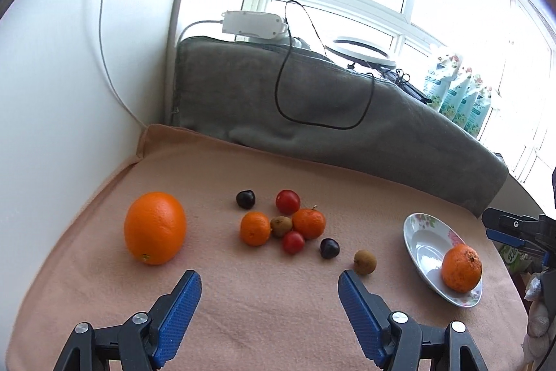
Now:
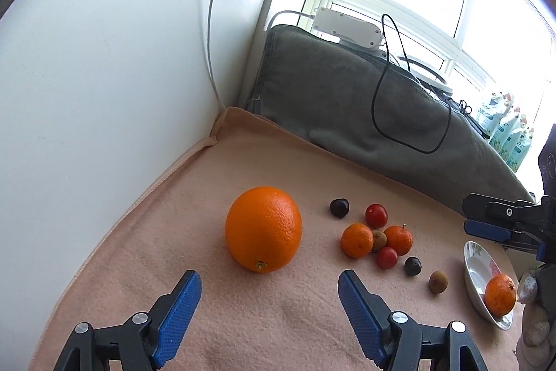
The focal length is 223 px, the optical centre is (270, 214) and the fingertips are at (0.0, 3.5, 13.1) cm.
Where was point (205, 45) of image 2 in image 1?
[105, 76]
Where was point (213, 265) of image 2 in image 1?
[119, 262]
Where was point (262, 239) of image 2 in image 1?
[141, 236]
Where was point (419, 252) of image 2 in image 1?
[340, 233]
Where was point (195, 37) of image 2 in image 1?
[93, 71]
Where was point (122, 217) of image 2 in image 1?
[62, 233]
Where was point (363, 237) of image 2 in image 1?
[254, 225]
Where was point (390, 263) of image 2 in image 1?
[296, 247]
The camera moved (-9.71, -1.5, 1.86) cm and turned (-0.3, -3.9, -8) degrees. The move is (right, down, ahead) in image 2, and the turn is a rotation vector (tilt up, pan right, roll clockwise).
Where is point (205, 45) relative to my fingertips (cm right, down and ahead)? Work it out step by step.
In image 1: (105, 76)
Lens distortion: too large to triangulate
Estimated depth: about 18.2 cm
Right of the camera: about -7.0 cm
Down from the camera: about -18.2 cm
From the fingertips = (right, down, depth) - fingertips = (-7.0, -18.2, 18.2) - (0.0, 3.5, 13.1) = (-7.0, -21.7, 5.1) cm
Is that point where the fingertips would close? no
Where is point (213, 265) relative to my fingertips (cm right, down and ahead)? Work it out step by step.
In image 1: (119, 262)
Lens distortion: too large to triangulate
Estimated depth: about 17.6 cm
Right of the camera: about -4.7 cm
Down from the camera: about 4.2 cm
From the fingertips = (right, down, depth) - fingertips = (-4.7, 4.2, 17.6) - (0.0, 3.5, 13.1) = (-4.7, 0.7, 4.5) cm
Is that point where the fingertips would close? no
